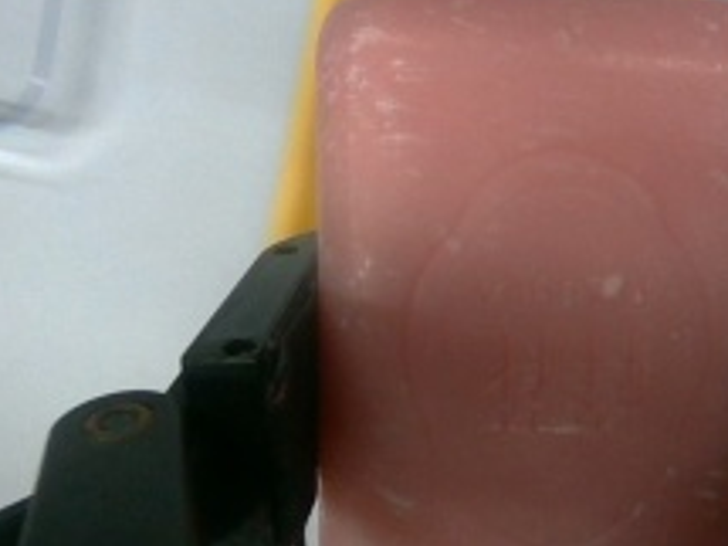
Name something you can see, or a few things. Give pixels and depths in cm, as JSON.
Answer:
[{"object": "pink rectangular soap bar", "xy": [557, 320], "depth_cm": 6.5}]

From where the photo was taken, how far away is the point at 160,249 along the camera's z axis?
9.50 inches

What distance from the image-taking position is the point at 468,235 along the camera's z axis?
0.07 meters

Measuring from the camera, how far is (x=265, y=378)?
0.224ft

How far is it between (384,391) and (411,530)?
0.046 ft

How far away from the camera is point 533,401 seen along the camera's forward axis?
67 mm

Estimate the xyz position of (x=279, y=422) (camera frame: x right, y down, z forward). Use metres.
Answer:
(-0.007, 0.014, 0.070)

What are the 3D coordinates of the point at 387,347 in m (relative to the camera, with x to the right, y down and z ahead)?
(0.002, 0.007, 0.069)

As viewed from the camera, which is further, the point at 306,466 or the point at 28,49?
the point at 28,49

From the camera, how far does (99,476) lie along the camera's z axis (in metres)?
0.06

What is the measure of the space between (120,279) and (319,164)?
18.9cm

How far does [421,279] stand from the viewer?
67 mm

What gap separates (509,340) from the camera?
2.62 inches

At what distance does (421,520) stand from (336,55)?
44 mm

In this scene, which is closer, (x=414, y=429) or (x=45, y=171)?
(x=414, y=429)

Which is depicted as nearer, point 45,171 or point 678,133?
point 678,133

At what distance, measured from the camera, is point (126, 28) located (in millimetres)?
240
